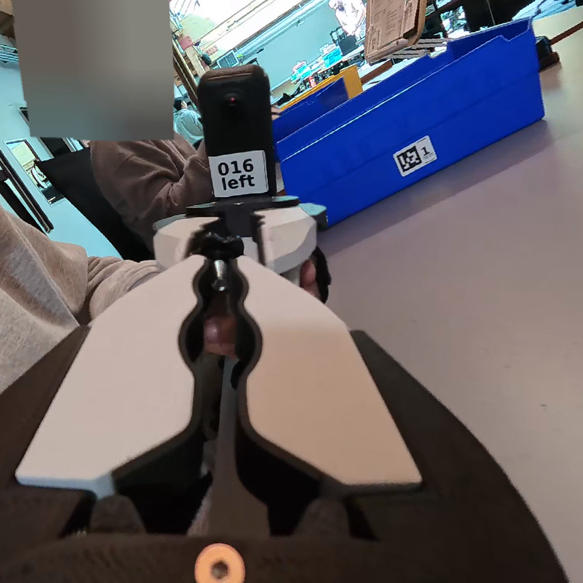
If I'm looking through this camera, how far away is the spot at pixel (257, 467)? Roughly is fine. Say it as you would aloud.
Seven centimetres

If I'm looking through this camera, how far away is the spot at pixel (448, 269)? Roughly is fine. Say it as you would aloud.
Thirty-four centimetres

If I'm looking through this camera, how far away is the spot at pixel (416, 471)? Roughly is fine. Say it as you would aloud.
Seven centimetres

